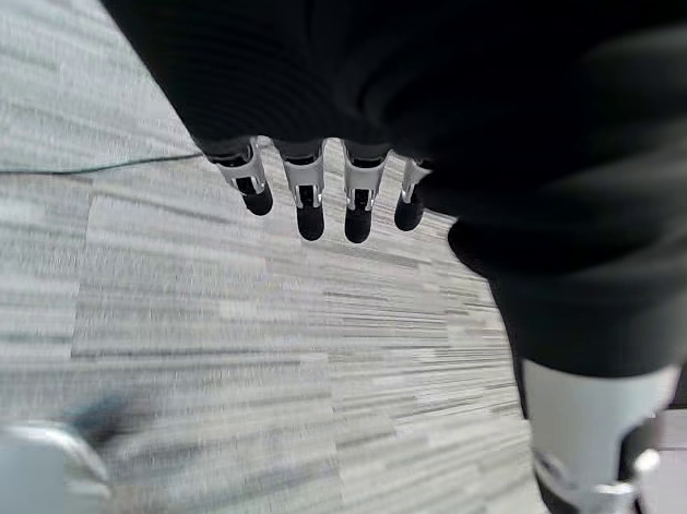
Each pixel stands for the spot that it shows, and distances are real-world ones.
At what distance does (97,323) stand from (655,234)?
65.1cm

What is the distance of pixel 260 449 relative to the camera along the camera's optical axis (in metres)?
0.615

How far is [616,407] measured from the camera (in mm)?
61

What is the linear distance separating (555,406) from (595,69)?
2.39 inches

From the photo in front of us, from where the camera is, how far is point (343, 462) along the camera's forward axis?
705 mm

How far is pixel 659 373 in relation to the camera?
0.058m

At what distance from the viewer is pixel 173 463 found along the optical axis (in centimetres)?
53.3

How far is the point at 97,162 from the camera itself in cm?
60.8

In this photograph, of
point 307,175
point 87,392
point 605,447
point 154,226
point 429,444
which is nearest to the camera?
point 605,447

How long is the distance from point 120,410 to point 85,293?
0.188 meters

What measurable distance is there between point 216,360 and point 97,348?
0.178 meters

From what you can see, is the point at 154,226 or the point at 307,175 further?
the point at 154,226

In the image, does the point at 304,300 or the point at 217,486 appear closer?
the point at 217,486

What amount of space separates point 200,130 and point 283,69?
0.035 metres

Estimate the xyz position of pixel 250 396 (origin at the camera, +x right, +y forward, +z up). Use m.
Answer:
(-0.174, 0.634, -0.263)

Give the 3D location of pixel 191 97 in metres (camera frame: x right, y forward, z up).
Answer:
(-0.032, 0.075, 0.033)

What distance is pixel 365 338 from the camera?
2.740 feet

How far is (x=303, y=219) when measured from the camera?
0.594 ft

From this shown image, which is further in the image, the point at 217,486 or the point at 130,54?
the point at 130,54

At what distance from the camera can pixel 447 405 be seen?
0.943 metres

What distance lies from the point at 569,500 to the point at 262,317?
660 mm

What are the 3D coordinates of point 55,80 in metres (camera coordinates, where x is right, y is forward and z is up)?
(-0.488, 0.610, 0.298)

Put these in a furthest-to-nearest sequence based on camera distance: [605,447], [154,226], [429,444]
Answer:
[429,444] → [154,226] → [605,447]
